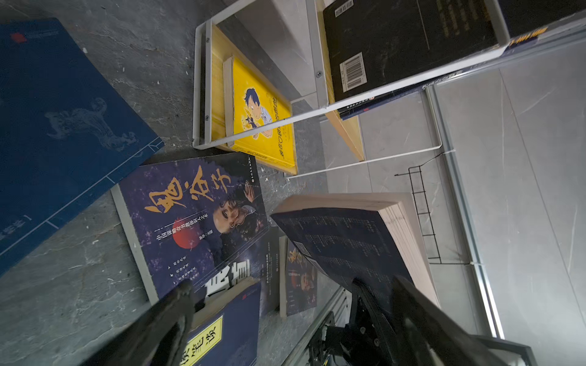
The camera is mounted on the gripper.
how far is the hand from the black book at column 228, row 279 at the finger tips
Report lengths in inches. Return JSON.

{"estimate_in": 9.8}

